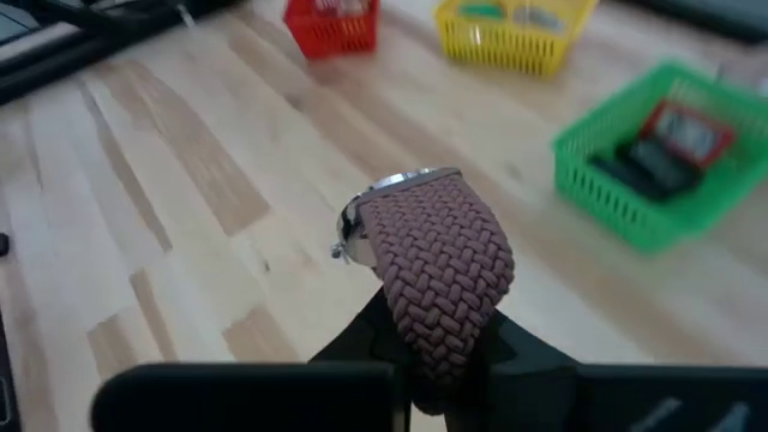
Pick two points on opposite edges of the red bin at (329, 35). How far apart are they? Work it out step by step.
Real span ≈ 10.0 cm
Opposite edges: (289, 29), (376, 29)
Span in pixels = 376 - 289 = 87 px
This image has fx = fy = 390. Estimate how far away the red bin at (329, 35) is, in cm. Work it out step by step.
Distance from the camera = focal length · real span / span in pixels = 390 · 10.0 / 87 = 44.8 cm
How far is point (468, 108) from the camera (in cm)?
39.7
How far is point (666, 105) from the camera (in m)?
0.328
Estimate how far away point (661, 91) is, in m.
0.334
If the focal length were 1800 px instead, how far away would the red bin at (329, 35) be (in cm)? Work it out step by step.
Distance from the camera = focal length · real span / span in pixels = 1800 · 10.0 / 87 = 206.9 cm
